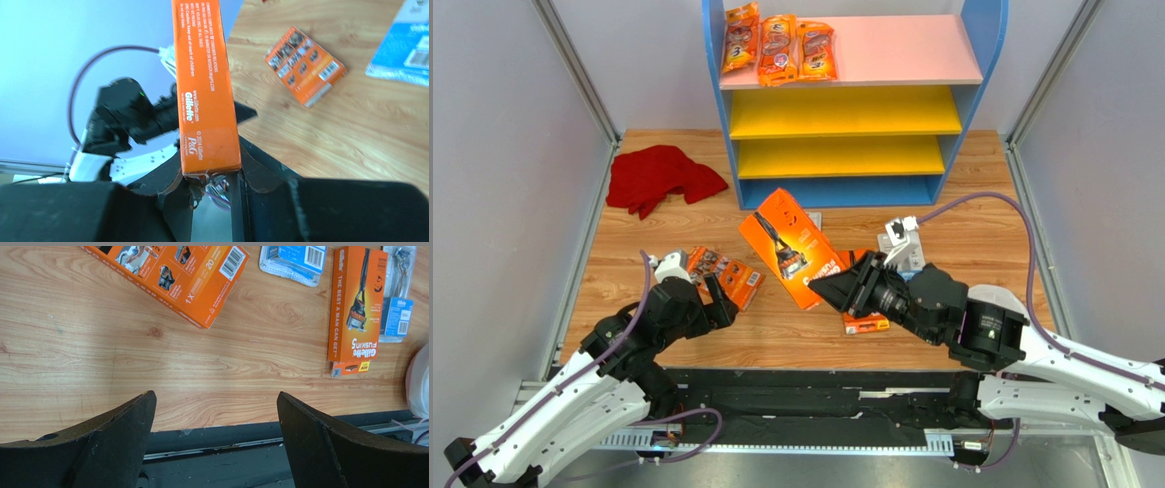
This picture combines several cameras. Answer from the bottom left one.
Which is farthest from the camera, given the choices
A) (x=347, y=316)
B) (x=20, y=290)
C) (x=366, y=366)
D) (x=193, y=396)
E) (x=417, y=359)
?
(x=417, y=359)

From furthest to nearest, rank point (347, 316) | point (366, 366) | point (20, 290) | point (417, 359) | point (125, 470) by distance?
1. point (417, 359)
2. point (366, 366)
3. point (347, 316)
4. point (20, 290)
5. point (125, 470)

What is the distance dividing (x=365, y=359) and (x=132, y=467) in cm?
40.0

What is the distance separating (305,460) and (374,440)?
0.125 ft

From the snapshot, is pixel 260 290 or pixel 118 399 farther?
pixel 260 290

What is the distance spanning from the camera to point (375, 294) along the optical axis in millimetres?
357

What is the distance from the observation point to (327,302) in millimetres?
345

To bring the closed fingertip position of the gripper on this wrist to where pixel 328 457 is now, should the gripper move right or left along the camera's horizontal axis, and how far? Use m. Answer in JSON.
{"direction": "right", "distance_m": 0.042}

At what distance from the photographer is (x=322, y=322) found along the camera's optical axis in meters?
0.346

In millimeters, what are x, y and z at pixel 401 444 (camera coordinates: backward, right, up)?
(-67, 57, -23)

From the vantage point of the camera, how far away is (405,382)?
1.587 ft

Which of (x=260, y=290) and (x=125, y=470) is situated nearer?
(x=125, y=470)

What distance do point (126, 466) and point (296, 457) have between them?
0.277 feet

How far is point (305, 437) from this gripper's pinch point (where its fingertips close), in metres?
0.065

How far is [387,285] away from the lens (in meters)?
0.390

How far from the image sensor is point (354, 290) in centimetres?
33.4

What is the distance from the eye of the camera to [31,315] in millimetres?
192

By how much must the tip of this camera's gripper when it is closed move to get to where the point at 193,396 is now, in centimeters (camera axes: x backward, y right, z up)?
(-12.1, -2.9, -1.4)

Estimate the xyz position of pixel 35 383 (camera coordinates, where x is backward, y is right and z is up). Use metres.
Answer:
(-0.200, -0.170, -0.013)

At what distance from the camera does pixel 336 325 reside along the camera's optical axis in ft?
1.121

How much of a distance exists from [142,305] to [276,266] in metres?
0.182

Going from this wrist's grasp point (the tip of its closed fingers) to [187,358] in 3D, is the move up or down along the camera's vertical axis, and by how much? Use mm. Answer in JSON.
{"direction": "up", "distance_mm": 32}

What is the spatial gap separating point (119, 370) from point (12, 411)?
97 millimetres

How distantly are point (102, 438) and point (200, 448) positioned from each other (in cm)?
24.0

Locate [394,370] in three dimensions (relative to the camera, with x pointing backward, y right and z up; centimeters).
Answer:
(-45.7, 37.5, -0.4)

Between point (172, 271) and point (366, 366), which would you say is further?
point (366, 366)

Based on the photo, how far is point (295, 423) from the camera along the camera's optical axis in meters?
0.114
